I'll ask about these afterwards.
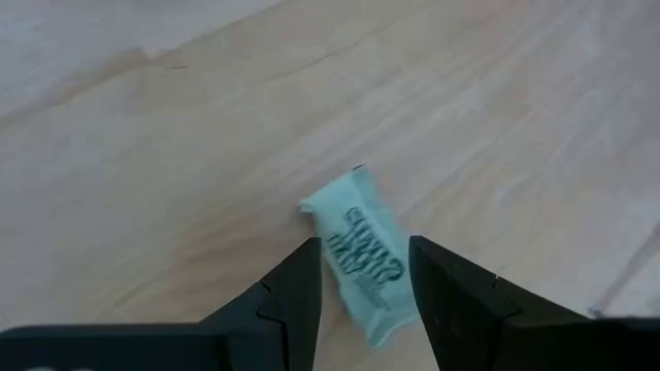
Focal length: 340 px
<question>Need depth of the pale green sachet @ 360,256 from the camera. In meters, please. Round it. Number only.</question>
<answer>0.12</answer>
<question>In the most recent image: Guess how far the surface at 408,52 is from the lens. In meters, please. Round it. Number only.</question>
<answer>0.15</answer>
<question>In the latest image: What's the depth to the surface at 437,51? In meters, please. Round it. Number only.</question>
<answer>0.15</answer>
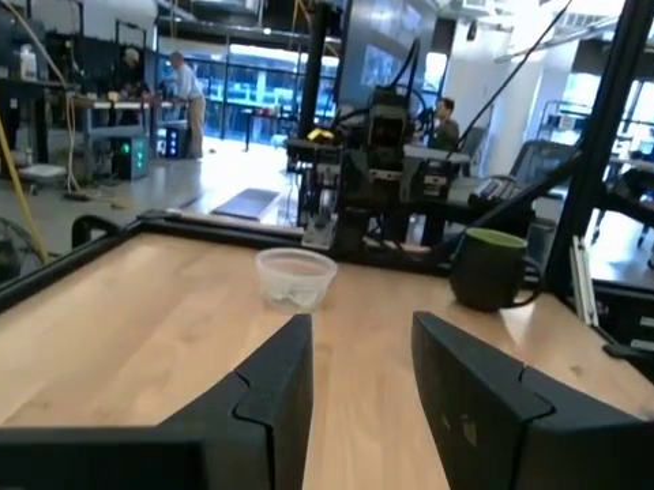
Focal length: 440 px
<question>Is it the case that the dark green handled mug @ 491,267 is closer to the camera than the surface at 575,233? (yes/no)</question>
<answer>Yes</answer>
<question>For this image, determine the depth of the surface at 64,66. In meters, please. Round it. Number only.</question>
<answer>4.11</answer>
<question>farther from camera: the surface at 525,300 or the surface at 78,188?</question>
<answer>surface at 78,188</answer>
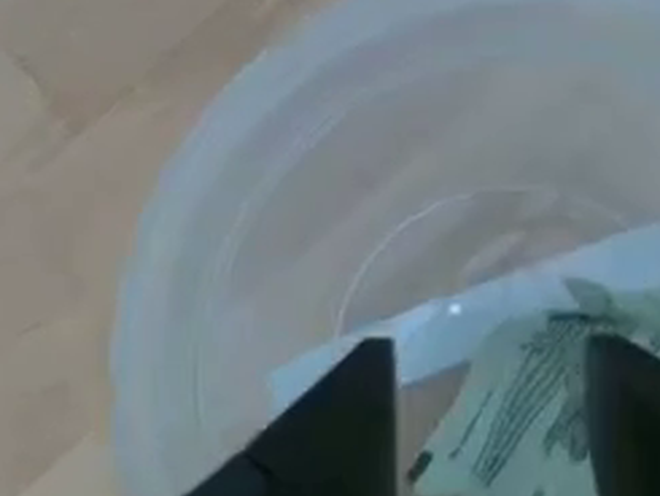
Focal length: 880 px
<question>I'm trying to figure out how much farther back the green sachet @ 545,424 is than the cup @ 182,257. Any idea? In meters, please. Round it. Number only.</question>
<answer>0.03</answer>
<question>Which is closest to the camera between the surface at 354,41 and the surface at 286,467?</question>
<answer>surface at 286,467</answer>
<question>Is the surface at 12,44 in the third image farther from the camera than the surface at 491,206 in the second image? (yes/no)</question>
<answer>No</answer>
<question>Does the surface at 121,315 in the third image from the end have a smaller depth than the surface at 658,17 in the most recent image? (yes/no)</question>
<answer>Yes</answer>
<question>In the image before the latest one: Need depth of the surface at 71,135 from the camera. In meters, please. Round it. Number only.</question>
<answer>4.20</answer>
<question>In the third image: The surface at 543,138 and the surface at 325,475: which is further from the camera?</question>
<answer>surface at 543,138</answer>
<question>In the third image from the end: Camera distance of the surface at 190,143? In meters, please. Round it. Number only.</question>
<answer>0.11</answer>
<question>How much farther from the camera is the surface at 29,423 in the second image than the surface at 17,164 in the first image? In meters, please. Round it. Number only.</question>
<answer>0.22</answer>
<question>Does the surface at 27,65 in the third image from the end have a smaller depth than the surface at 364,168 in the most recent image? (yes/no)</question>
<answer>Yes</answer>
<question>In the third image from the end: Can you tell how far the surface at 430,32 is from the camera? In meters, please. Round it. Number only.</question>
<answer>0.15</answer>
